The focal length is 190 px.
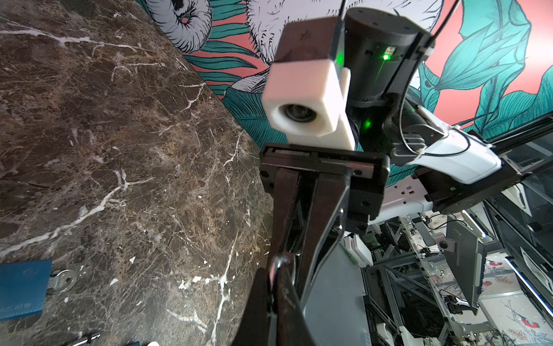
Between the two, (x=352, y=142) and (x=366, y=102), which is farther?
(x=366, y=102)

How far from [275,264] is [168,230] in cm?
28.3

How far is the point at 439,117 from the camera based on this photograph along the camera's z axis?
598 mm

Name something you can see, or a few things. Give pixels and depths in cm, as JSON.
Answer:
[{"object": "key", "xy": [61, 279], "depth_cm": 20.2}]

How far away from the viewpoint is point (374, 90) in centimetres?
16.9

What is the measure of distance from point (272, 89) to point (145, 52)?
51.7 cm

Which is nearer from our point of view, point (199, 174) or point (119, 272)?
point (119, 272)

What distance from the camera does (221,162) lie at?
1.603 feet

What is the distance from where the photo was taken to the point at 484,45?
0.487m

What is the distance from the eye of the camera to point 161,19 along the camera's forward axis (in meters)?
0.600

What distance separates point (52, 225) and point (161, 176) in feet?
0.474

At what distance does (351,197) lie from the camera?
0.157m

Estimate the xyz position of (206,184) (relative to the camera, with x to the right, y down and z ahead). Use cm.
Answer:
(-13.8, 3.5, 41.9)

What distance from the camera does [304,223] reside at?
141mm

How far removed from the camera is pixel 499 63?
1.645 ft

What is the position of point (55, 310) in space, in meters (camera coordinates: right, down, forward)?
(-0.216, 0.136, 0.195)

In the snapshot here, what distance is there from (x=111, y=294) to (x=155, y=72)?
41.9 centimetres

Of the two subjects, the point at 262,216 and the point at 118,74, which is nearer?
the point at 118,74
